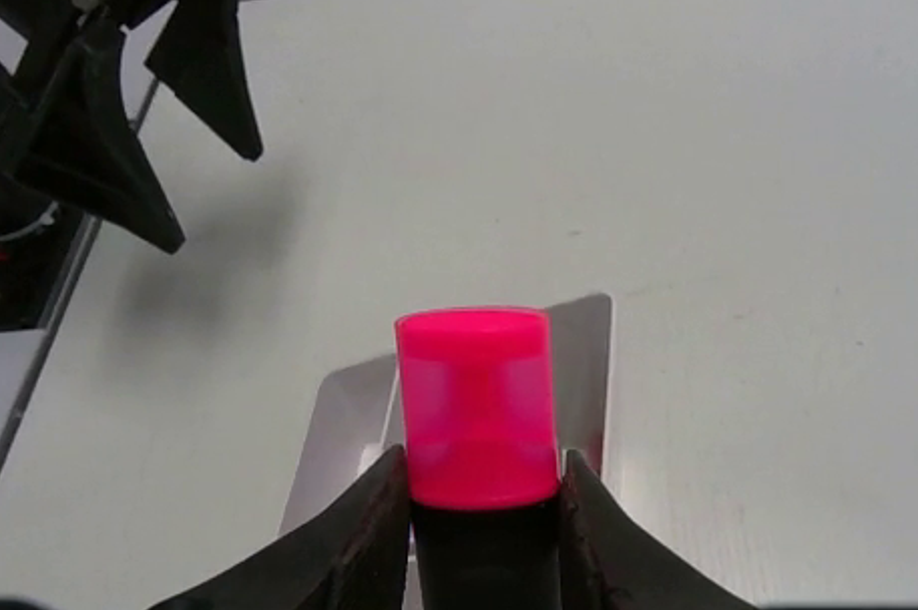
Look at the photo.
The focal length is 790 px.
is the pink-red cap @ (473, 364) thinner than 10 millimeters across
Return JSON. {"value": false}
